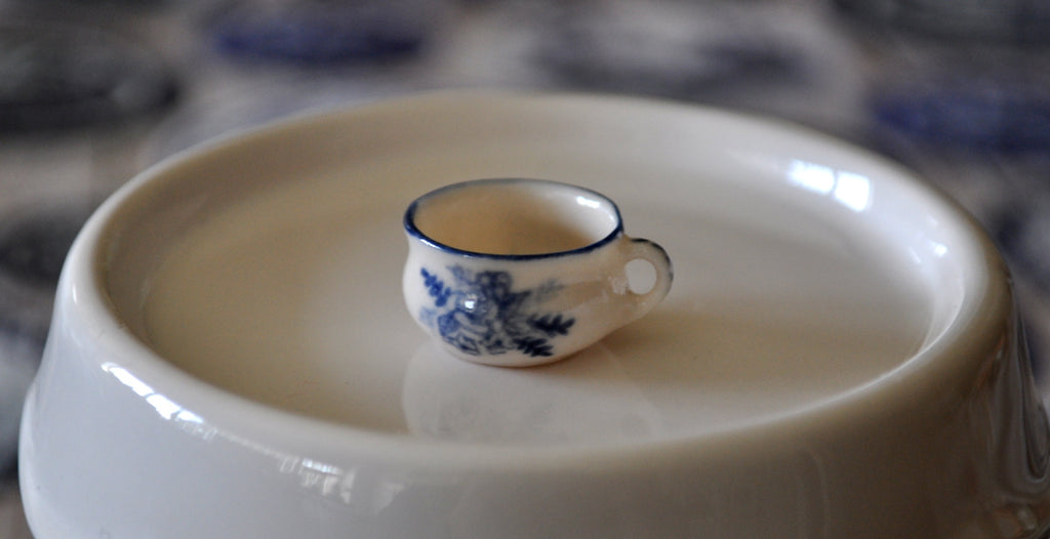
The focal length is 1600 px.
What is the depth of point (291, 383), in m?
0.115
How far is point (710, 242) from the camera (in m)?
0.140
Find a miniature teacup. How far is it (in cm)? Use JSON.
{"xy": [523, 268], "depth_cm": 11.4}
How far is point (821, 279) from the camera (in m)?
0.133
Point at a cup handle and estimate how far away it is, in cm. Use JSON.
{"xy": [661, 275], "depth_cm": 11.8}
